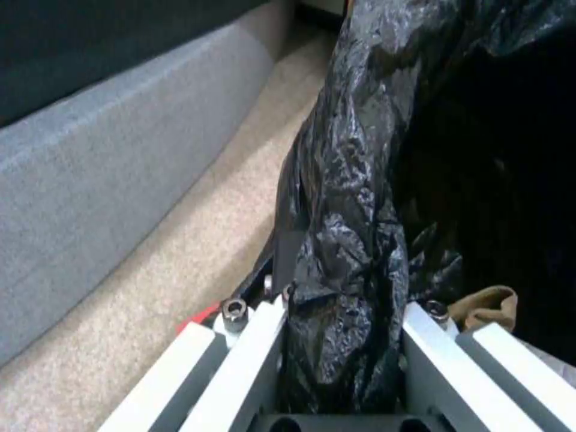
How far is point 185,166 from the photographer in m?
0.506

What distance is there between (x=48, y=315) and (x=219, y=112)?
1.164ft

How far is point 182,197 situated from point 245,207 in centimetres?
11.3

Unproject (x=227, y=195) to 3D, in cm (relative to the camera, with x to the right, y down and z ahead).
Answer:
(-11.2, -3.1, 53.5)

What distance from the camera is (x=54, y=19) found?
0.295 meters

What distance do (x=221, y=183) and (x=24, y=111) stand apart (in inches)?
11.46

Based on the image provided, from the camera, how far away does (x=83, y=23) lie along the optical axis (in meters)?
0.318

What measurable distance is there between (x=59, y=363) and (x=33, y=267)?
91 millimetres

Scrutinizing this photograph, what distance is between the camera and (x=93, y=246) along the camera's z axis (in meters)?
0.388

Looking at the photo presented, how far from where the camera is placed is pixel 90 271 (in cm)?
39.4

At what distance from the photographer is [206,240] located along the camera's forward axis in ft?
1.545

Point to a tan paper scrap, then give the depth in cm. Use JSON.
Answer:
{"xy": [489, 303], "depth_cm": 18.9}

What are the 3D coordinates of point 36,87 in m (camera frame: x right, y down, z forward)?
(-0.263, -0.102, 0.304)

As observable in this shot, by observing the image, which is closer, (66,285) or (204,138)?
(66,285)

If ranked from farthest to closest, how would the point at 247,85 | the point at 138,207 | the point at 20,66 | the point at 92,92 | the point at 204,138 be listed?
the point at 247,85, the point at 204,138, the point at 138,207, the point at 92,92, the point at 20,66

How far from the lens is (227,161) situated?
0.589 m

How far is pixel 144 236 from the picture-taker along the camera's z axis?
18.14 inches

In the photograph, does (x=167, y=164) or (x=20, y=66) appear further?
(x=167, y=164)
